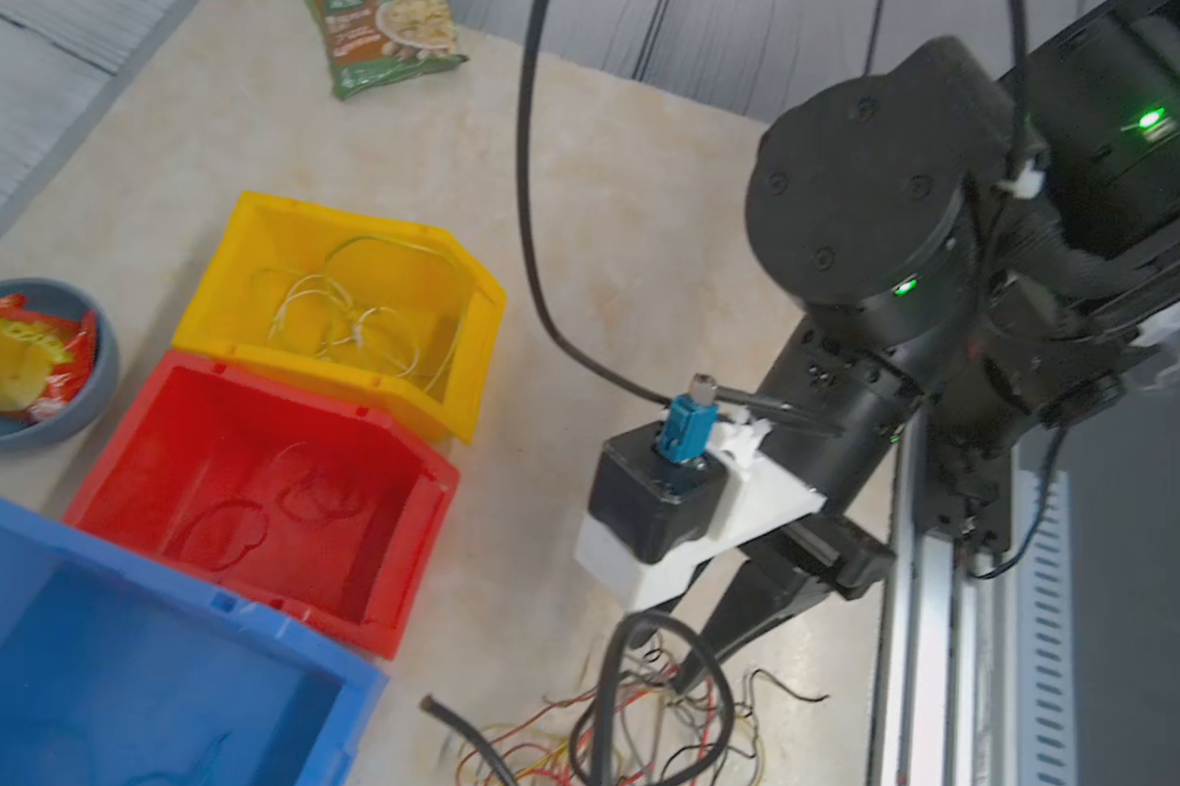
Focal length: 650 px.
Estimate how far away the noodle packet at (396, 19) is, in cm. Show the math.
Actual size: about 11.9 cm
Opposite edges: (324, 40), (447, 5)
Size in pixels = sqrt((447 - 324)^2 + (40 - 5)^2) = 128 px
Depth = focal length * actual size / size in pixels = 650 * 11.9 / 128 = 60.4 cm
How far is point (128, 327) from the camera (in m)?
0.467
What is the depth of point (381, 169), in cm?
55.1
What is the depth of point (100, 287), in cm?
47.8
